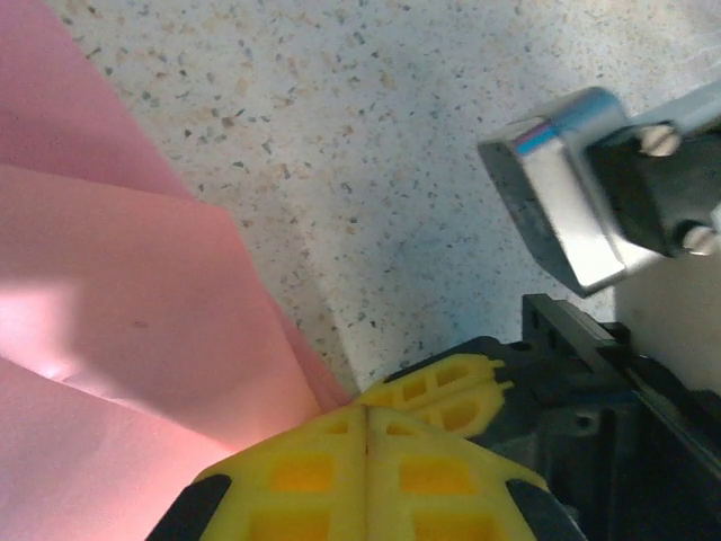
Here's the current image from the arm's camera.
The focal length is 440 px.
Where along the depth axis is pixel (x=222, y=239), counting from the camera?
about 4.6 inches
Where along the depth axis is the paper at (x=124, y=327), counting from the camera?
about 3.9 inches
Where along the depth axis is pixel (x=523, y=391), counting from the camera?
about 4.2 inches
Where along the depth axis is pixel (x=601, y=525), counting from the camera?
about 4.1 inches
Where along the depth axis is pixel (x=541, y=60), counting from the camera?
about 8.4 inches
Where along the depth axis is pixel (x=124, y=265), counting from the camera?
about 3.9 inches
